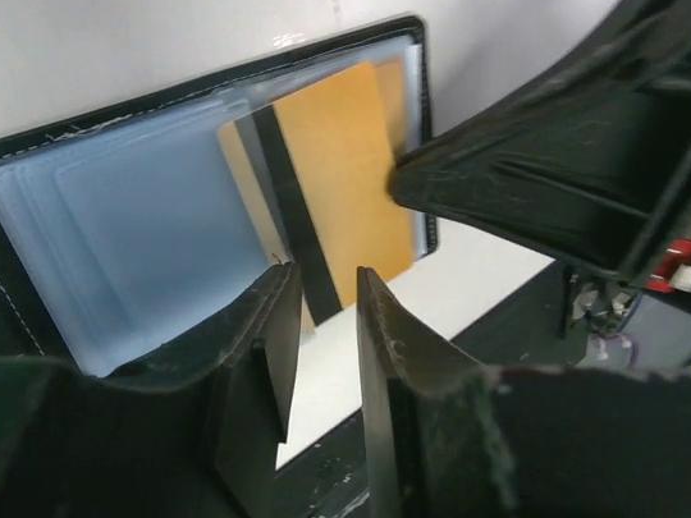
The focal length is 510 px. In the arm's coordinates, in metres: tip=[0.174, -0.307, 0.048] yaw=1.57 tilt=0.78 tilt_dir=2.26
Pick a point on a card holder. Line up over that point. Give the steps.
Card holder: at (103, 228)
Spot straight below the gripper: (278, 239)
Gap right in the picture ≈ -0.051 m
Gap up in the picture ≈ 0.015 m
Picture right, in the arm's axes = (cos(yaw), sin(yaw)) = (cos(1.57), sin(1.57)) = (0.001, 1.000)
Picture up, in the arm's axes = (-sin(yaw), cos(yaw)) = (-1.000, 0.001)
Move = gap right × picture right + gap up × picture up = -0.051 × (0.001, 1.000) + 0.015 × (-1.000, 0.001) = (-0.015, -0.051) m
New position = tip + move = (0.174, -0.307) + (-0.015, -0.051) = (0.159, -0.358) m
Length of the move = √((-0.015)² + (-0.051)²) = 0.053 m
Lined up before the move (within 0.02 m)? 0.053 ≥ 0.02, so no
